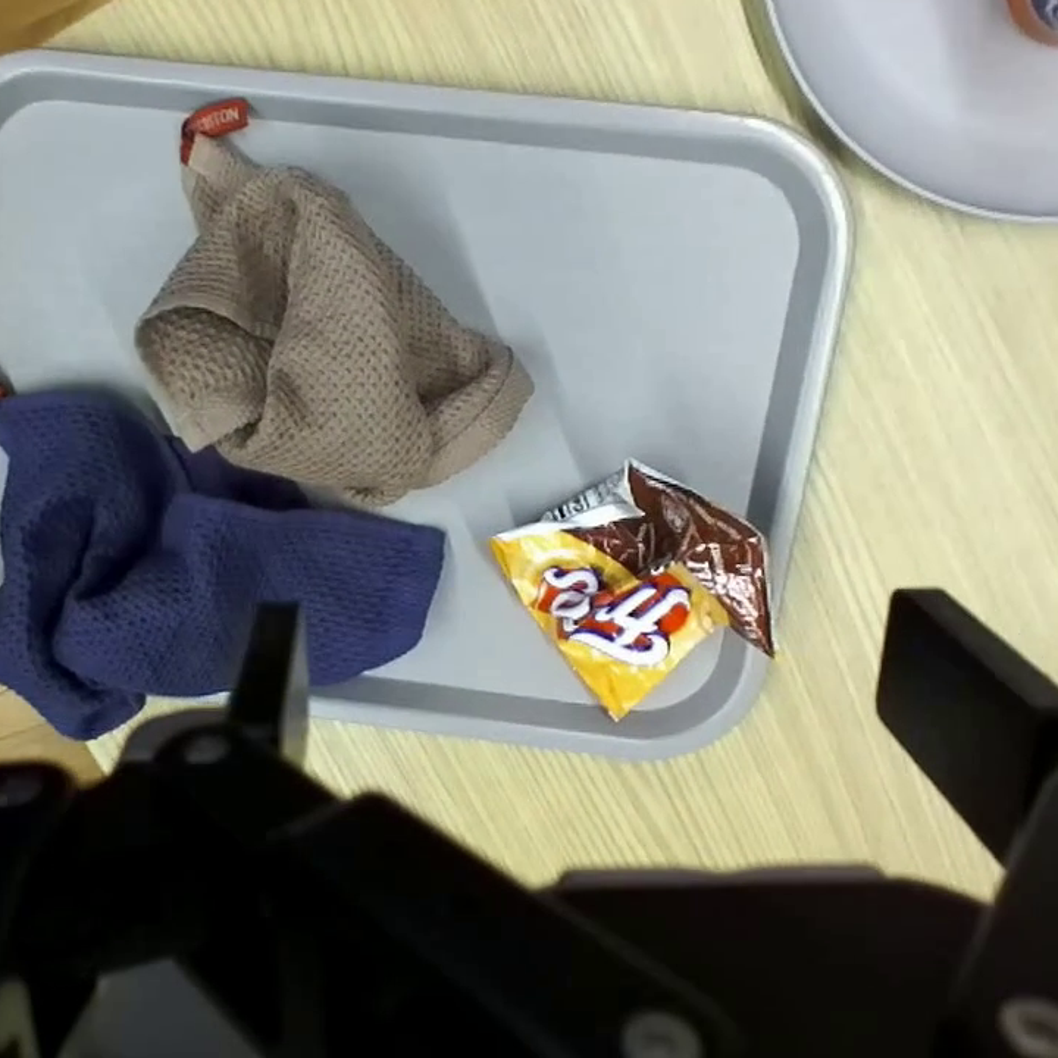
- the brown cloth - width: 10.6cm
- the brown cloth measured length: 16.1cm
- the gray tray distance from viewpoint: 48.3cm
- the snack wrapper range from camera: 48.9cm
- the brown cloth range from camera: 43.5cm
